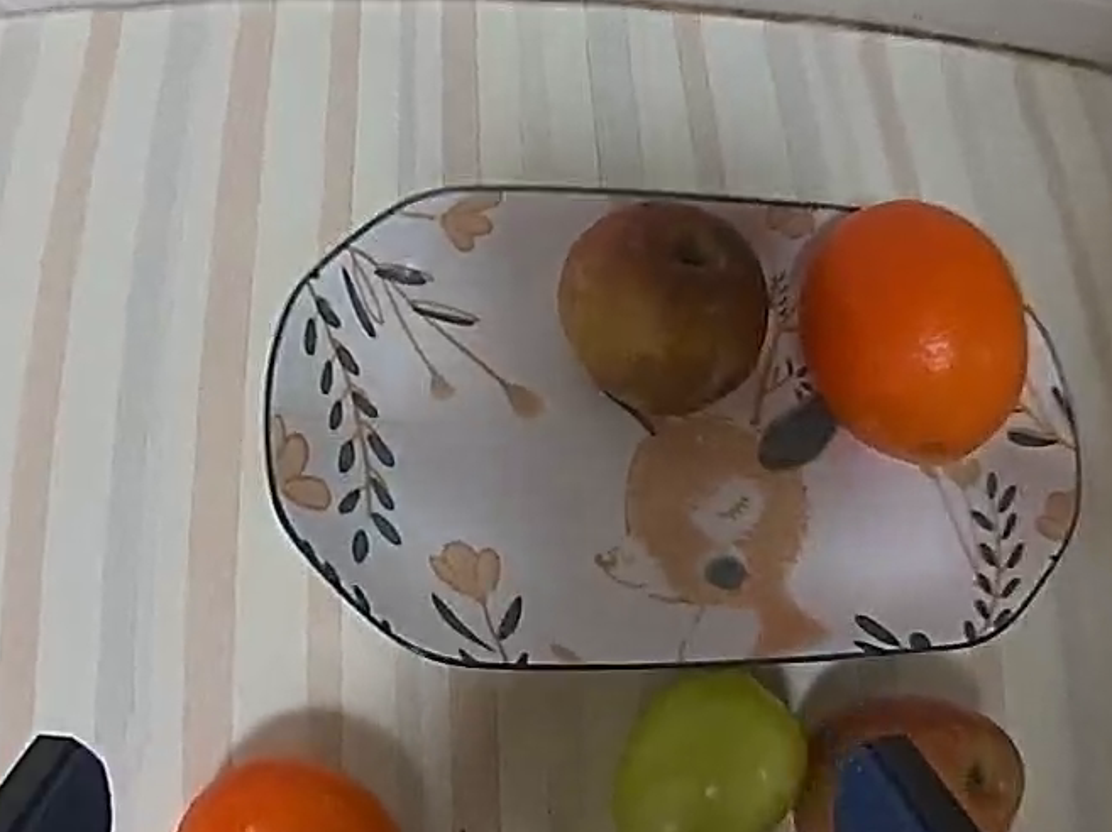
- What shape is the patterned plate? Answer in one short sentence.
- The plate is an elongated rectangle with heavily rounded ends.
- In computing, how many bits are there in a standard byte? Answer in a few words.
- Eight bits
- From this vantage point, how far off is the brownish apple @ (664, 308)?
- 28.8 cm.
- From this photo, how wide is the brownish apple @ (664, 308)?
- 6.2 cm.
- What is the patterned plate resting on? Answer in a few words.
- A striped surface
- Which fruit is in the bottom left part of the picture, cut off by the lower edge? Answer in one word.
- Orange
